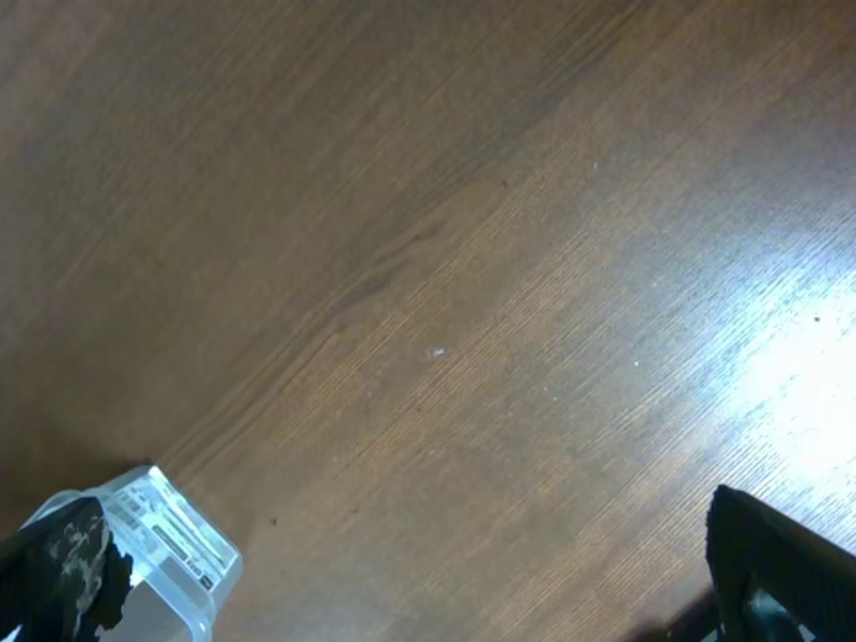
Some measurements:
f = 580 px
Query: To line the hand up with the container at pixel (186, 559), how far left or right, and how far up or down (cm)? Don't use digits.
Result: Left: thirteen centimetres and down: twenty-three centimetres
Query: How far in the gripper's pointing direction does the container at pixel (186, 559) lie beyond the fingertips (cm)? Don't use digits.
Result: Twenty-one centimetres
